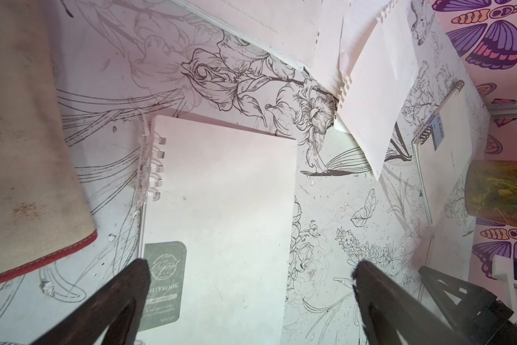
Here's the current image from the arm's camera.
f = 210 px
Is the spiral notebook at [218, 174] sitting left or right of the fingertips?
Options: right | left
Answer:
left
Forward distance along the gripper's pointing direction, fingertips to the spiral notebook at [218, 174]?
Options: 0.10 metres | 0.18 metres | 0.34 metres | 0.65 metres
Answer:
0.10 metres
